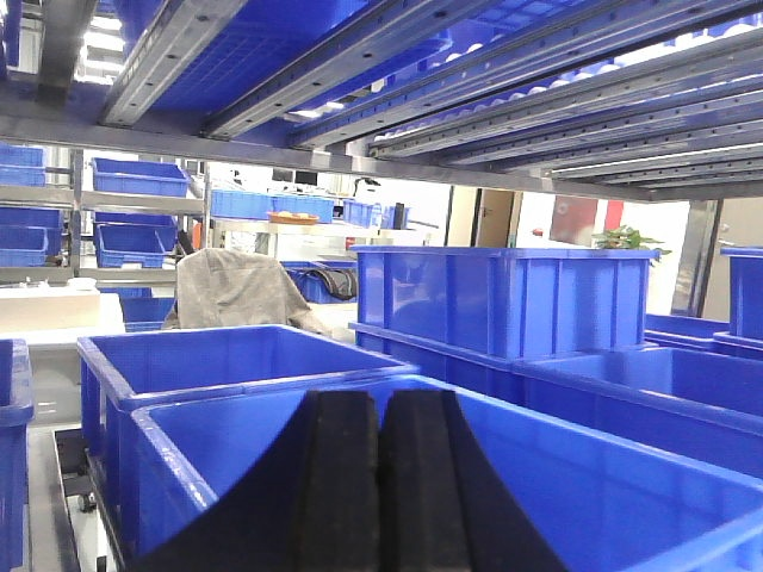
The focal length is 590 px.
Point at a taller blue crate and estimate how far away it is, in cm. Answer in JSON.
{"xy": [502, 303], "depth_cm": 80.5}
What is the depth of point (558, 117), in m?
0.770
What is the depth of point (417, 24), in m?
0.454
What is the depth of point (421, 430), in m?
0.102
